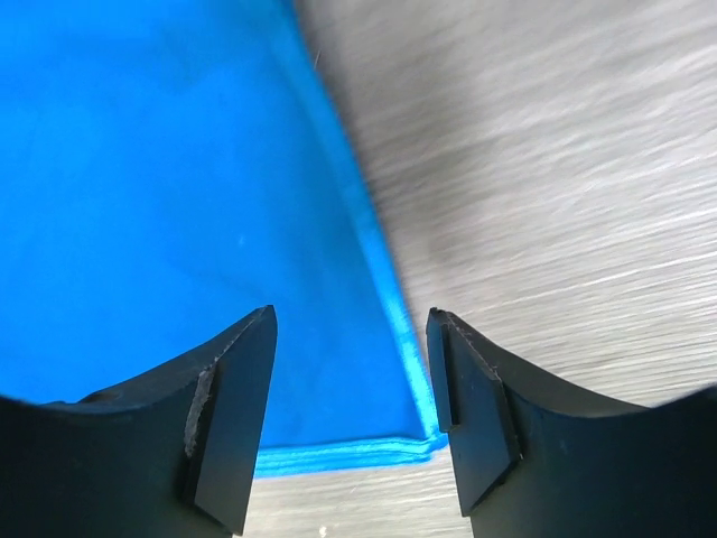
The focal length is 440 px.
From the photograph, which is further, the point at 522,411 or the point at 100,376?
the point at 100,376

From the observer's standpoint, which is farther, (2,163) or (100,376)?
(100,376)

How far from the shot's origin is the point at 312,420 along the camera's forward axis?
22.0 cm

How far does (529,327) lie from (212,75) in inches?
6.13

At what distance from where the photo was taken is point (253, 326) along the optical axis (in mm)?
124

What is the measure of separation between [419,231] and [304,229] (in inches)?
1.81

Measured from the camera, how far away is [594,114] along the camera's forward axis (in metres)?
0.14

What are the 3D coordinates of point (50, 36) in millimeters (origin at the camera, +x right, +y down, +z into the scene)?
(-115, -87, 162)

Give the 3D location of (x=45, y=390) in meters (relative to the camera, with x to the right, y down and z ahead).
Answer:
(-0.180, 0.070, 0.248)

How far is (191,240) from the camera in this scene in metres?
0.19

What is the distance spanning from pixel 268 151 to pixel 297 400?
121mm

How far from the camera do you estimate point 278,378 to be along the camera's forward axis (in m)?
0.21

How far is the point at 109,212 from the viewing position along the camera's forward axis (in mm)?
191

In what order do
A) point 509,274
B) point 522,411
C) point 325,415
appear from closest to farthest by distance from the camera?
1. point 522,411
2. point 509,274
3. point 325,415

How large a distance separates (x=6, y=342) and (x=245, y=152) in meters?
0.18

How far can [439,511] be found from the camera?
23.3cm

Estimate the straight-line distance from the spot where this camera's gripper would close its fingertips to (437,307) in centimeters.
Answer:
4.7

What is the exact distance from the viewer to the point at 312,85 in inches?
6.00

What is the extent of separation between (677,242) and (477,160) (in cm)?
7.7

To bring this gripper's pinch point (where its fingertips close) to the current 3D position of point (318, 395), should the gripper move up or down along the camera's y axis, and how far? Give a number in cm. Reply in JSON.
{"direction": "down", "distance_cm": 4.3}

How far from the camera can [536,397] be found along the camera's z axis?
2.97 inches

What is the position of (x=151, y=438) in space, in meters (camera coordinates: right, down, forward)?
(-0.031, 0.025, 0.064)

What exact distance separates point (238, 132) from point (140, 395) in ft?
0.38

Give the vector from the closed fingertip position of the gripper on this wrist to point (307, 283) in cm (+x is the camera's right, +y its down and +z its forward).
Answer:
(-2.0, -1.2, 3.8)

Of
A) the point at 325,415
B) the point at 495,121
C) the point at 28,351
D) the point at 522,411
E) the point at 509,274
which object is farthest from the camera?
the point at 28,351

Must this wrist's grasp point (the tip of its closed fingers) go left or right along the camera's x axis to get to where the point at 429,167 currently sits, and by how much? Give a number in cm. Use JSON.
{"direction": "right", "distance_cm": 2.8}

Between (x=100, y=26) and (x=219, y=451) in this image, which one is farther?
(x=100, y=26)
